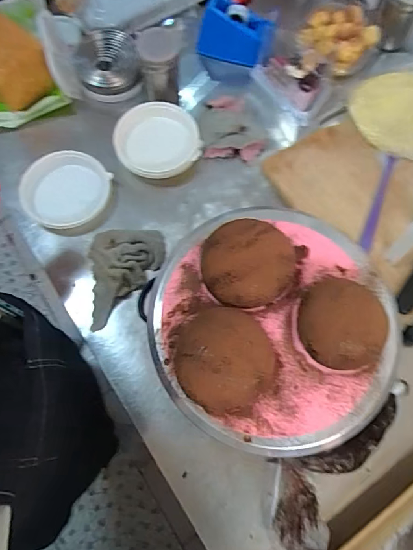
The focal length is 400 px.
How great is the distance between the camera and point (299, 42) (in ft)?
2.332

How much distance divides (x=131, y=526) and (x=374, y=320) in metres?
1.092

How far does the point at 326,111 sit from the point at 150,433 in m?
0.616

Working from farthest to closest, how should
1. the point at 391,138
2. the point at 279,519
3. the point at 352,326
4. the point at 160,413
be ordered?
the point at 391,138
the point at 160,413
the point at 279,519
the point at 352,326

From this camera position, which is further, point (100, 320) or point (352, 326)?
point (100, 320)

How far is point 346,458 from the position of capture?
0.527 meters

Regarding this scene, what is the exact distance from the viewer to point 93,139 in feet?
2.545

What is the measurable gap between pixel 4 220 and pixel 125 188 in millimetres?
936

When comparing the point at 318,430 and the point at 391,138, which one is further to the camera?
the point at 391,138

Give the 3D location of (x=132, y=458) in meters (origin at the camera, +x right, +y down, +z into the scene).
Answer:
(-0.222, 0.552, 1.207)

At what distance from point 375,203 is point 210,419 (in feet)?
1.443

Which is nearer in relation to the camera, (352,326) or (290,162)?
(352,326)

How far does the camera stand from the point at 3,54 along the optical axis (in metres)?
0.612

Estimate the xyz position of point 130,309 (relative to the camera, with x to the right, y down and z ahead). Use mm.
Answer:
(-115, 52, 603)

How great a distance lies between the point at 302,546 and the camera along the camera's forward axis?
48.8 cm

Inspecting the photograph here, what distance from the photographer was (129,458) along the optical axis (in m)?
1.203

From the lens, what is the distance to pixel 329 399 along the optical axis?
1.457 ft

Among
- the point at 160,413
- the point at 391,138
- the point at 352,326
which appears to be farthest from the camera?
the point at 391,138

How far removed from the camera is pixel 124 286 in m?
0.597

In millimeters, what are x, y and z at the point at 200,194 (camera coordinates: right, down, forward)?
(-9, -135, 672)

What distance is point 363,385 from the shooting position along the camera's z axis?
449 millimetres

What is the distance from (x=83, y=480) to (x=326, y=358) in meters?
0.662

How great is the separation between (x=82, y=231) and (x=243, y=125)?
31.9 cm
